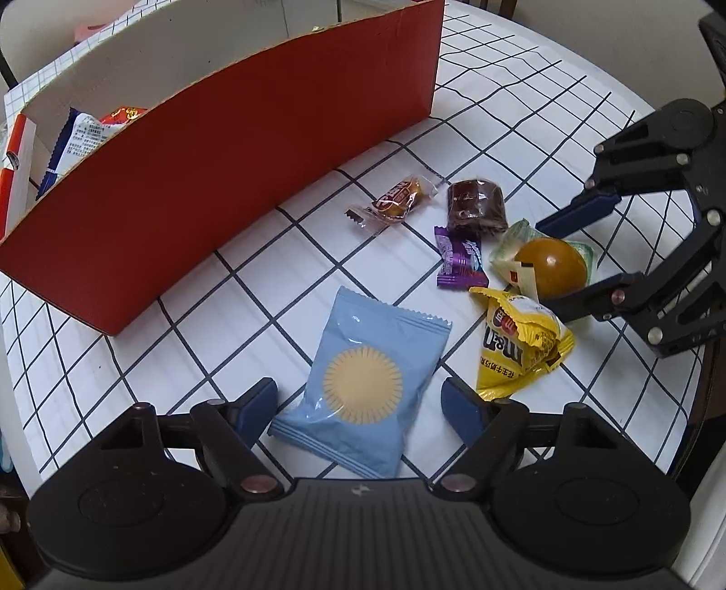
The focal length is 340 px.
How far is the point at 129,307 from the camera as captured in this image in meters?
0.170

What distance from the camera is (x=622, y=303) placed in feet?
0.389

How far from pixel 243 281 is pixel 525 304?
15.0 centimetres

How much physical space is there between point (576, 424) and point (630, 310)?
0.252 feet

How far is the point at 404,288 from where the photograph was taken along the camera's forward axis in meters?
0.184

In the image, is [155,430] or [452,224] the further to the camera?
[452,224]

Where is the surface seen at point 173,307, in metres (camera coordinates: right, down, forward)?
(-0.111, 0.003, 0.183)

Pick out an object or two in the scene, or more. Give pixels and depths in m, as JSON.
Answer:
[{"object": "red box", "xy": [236, 150], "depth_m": 0.147}, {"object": "desk", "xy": [522, 91], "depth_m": 0.260}, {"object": "blue packet", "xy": [363, 386], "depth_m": 0.152}]

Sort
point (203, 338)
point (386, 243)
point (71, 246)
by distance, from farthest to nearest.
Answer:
point (386, 243) > point (203, 338) > point (71, 246)

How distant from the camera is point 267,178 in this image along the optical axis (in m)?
0.180

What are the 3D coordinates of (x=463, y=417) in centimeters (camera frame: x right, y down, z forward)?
(3.9, 4.4, 12.0)

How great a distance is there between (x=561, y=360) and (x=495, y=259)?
0.068m

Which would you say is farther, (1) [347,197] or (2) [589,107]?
(2) [589,107]

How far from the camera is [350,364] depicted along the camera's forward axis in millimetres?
159

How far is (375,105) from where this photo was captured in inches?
7.38

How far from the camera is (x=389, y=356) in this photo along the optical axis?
0.529ft

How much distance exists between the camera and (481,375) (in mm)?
159

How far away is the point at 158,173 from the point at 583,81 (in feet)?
1.480
